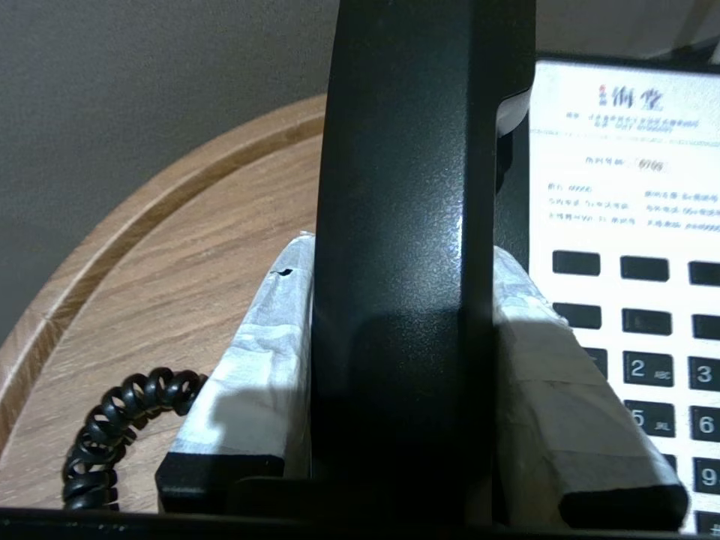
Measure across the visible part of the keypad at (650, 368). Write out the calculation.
Actual size ≈ 1.6 cm
Opposite edges: (624, 366), (672, 370)
Size in the image = sqrt((672 - 624)^2 + (370 - 366)^2) = 48 px
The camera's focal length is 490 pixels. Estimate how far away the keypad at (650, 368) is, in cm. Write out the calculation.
Depth = focal length * actual size / size in the image = 490 * 1.6 / 48 = 16.3 cm
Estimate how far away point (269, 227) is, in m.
0.235
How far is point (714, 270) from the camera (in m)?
0.167
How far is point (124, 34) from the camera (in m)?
0.281
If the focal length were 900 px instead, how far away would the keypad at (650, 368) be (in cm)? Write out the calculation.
Depth = focal length * actual size / size in the image = 900 * 1.6 / 48 = 30.0 cm
